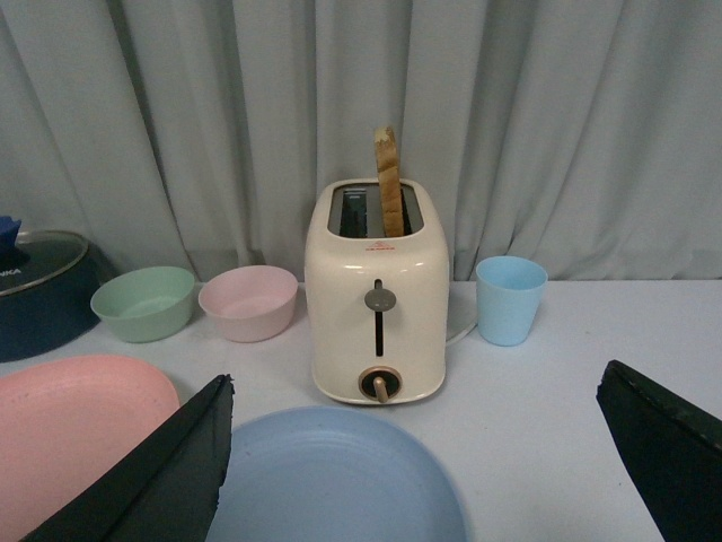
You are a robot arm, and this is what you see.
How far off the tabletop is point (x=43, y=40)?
Its height is 312 mm.
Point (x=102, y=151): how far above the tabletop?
Its height is 199 mm.
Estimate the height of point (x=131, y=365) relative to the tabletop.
Its height is 31 mm.
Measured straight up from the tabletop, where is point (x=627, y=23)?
Its height is 315 mm.
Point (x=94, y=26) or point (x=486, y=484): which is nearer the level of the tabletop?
It's point (x=486, y=484).
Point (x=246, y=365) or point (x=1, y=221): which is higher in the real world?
It's point (x=1, y=221).
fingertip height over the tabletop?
The tips are 262 mm up.
